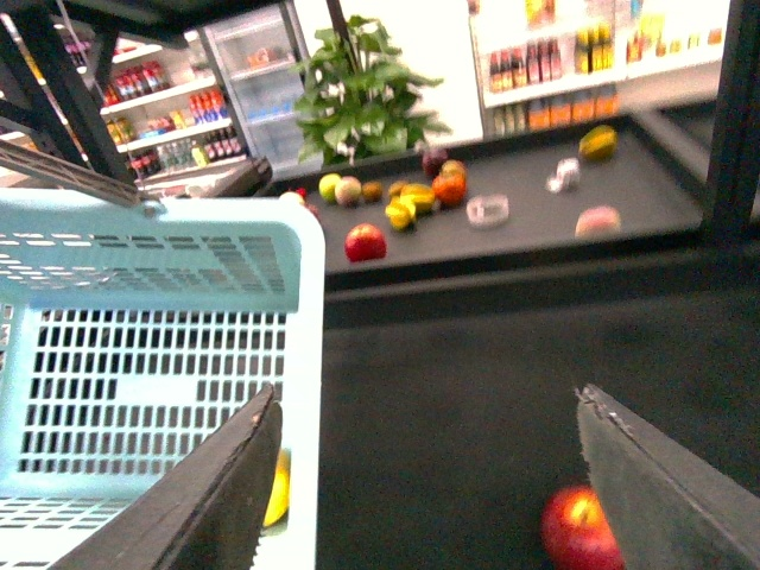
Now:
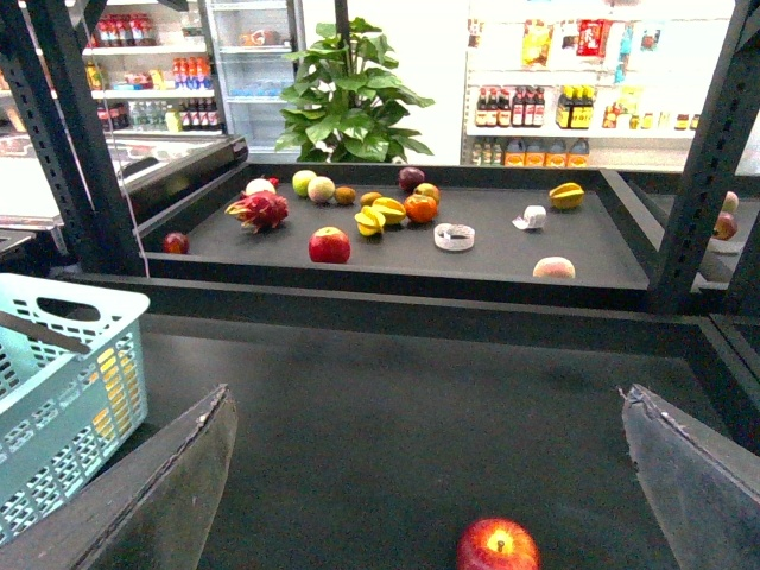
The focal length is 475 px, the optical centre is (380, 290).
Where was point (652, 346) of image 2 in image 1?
[718, 281]
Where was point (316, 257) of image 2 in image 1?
[353, 258]
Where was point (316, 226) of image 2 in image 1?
[349, 227]
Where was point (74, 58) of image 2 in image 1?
[94, 118]
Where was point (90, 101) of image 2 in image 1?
[117, 154]
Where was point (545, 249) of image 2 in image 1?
[584, 203]
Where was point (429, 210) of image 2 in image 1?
[458, 188]
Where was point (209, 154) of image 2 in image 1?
[237, 180]
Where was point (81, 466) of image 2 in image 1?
hidden
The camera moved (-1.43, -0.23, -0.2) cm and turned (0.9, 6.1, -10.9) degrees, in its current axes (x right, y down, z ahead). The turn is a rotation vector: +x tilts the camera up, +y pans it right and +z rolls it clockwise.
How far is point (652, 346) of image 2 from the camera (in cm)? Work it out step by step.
Match in image 1: (718, 281)
Lens distortion: small
Without the rotation = (718, 281) rotated by (-0.9, -6.1, 10.9) degrees = (643, 344)
Shift in x = 643 - 652 = -9 px, too small to triangulate
Depth ≈ 74.9 cm
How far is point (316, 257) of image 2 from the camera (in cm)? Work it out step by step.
Match in image 1: (353, 258)
Lens distortion: small
Without the rotation = (353, 258) rotated by (-0.9, -6.1, 10.9) degrees = (308, 256)
Shift in x = 308 - 316 = -8 px, too small to triangulate
Depth ≈ 107.5 cm
